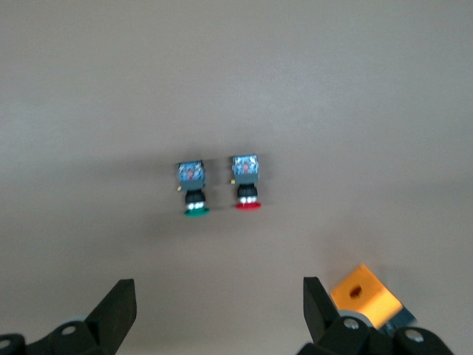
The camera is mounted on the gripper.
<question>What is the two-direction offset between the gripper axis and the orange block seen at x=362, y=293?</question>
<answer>right by 18.8 centimetres, down by 12.9 centimetres</answer>
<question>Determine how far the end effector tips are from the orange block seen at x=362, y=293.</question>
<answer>31.7 centimetres</answer>
